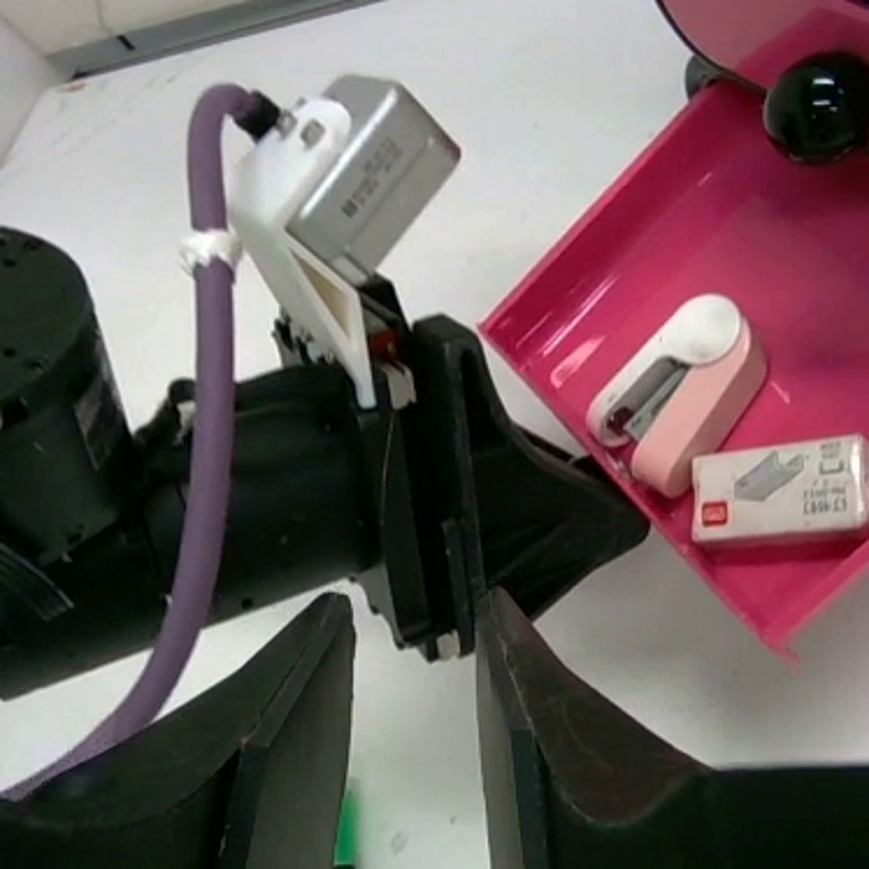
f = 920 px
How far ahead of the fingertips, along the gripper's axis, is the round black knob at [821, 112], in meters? 0.144 m
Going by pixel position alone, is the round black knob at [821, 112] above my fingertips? yes
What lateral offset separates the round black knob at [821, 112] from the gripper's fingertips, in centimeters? right 10.3 cm
